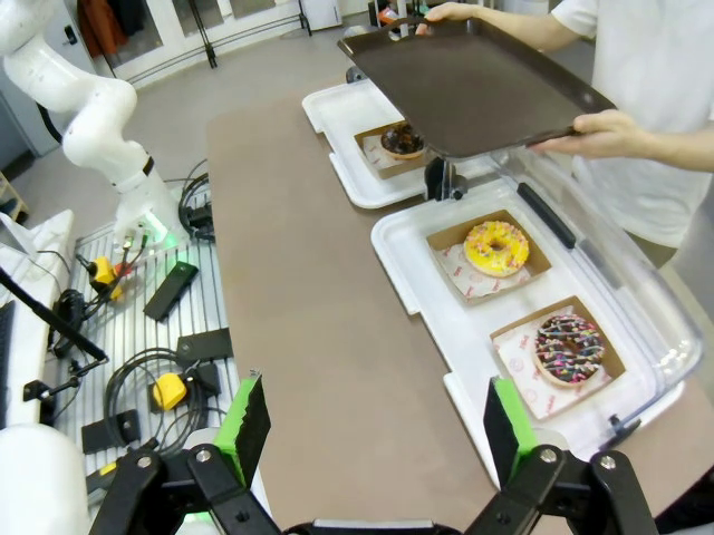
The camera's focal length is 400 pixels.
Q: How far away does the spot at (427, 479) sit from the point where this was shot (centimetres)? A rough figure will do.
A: 43
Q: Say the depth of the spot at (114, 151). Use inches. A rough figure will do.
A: 28
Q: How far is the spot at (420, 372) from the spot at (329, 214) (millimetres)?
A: 330
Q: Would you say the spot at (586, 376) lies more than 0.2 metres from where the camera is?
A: Yes.
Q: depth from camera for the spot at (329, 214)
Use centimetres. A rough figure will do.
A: 70
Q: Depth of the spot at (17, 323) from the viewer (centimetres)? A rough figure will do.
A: 77
